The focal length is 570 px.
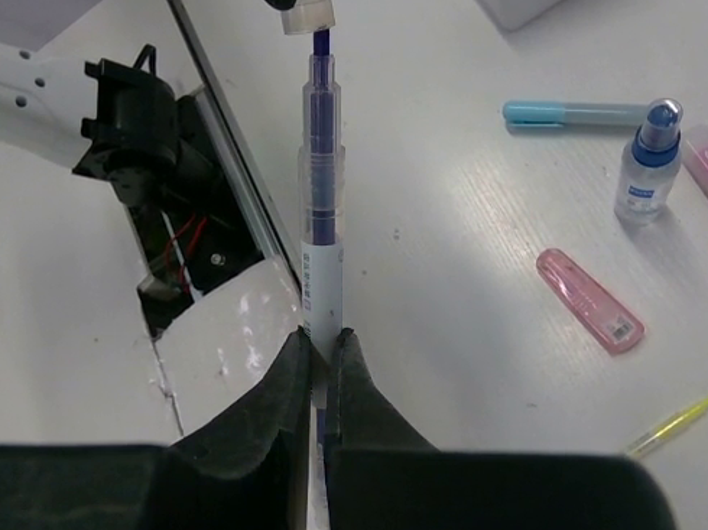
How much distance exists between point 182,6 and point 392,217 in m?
0.358

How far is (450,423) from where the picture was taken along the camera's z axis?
0.406 meters

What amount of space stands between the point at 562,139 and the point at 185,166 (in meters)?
0.302

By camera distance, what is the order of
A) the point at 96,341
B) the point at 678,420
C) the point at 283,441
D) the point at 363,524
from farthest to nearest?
the point at 96,341 > the point at 678,420 > the point at 283,441 > the point at 363,524

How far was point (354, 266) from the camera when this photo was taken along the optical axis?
46.3cm

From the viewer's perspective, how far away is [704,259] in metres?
0.376

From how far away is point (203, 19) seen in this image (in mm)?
596

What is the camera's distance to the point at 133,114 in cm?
40.4

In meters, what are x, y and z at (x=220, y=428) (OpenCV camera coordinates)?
(-0.020, 0.024, 0.084)

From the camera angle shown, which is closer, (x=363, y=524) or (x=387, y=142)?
(x=363, y=524)

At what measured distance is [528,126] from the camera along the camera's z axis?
1.445ft

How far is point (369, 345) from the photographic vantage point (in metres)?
0.442

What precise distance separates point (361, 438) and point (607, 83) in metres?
0.429

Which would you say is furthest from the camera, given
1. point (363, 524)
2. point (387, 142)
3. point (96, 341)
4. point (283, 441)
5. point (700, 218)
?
point (96, 341)

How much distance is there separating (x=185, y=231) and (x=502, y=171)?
0.933 ft

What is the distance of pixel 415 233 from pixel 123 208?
30.4 cm

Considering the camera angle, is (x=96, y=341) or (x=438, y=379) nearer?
(x=438, y=379)

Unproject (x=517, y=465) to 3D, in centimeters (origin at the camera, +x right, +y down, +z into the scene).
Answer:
(1.0, 1.2, 3.3)

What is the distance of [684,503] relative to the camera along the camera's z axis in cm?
34.5

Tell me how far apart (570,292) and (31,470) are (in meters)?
0.400

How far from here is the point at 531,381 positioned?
1.293 ft

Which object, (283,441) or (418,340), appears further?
(418,340)

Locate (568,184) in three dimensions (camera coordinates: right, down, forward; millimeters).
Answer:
(158, -60, 420)
